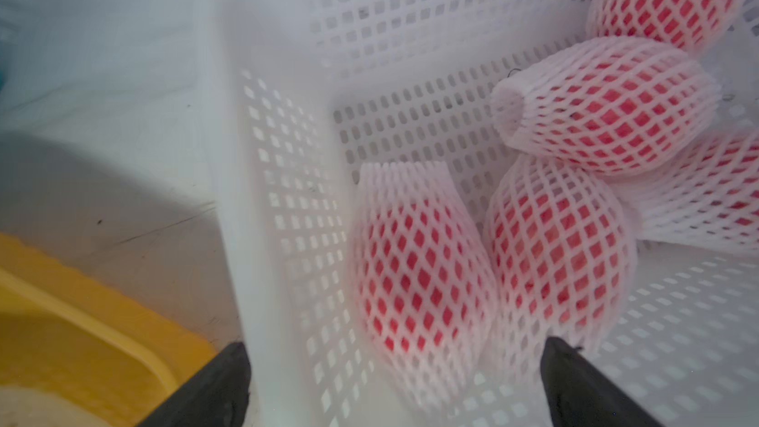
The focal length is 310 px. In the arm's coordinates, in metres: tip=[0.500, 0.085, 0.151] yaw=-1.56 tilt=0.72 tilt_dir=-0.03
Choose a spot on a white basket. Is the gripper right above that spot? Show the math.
White basket: at (368, 20)
Going straight down, the gripper lands at: (389, 327)
Offset right in the picture ≈ -0.015 m
Offset up in the picture ≈ 0.165 m
Picture right, in the arm's axes = (cos(yaw), sin(yaw)) = (cos(-1.56), sin(-1.56)) = (0.011, -1.000)
Picture up, in the arm's axes = (-sin(yaw), cos(yaw)) = (1.000, 0.011)
Move = offset right * picture right + offset up * picture up = -0.015 * (0.011, -1.000) + 0.165 * (1.000, 0.011) = (0.165, 0.017) m
New position = tip + move = (0.500, 0.085) + (0.165, 0.017) = (0.665, 0.102) m
Length of the move = sqrt(0.165^2 + 0.017^2) = 0.166 m
Lined up (within 0.02 m)? 0.166 >= 0.02, so no
